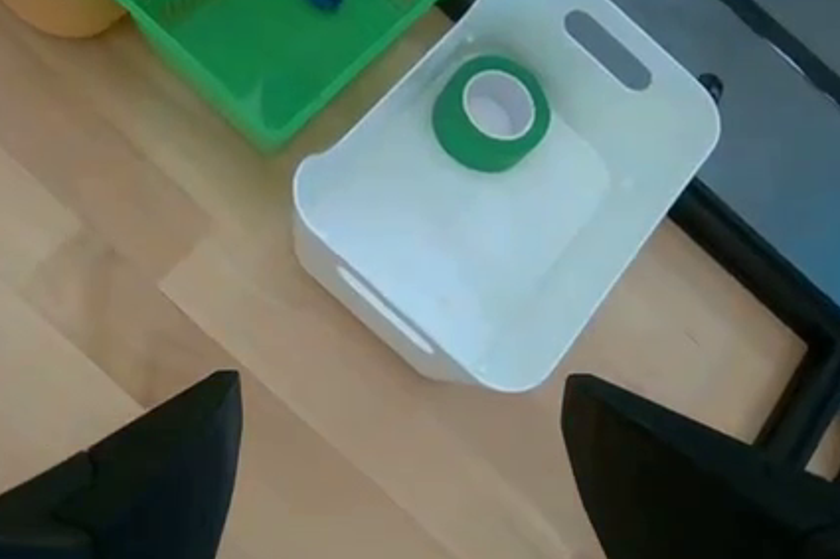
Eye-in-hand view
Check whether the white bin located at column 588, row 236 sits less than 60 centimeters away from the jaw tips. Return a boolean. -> True
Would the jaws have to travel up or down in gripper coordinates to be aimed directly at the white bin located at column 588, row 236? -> Down
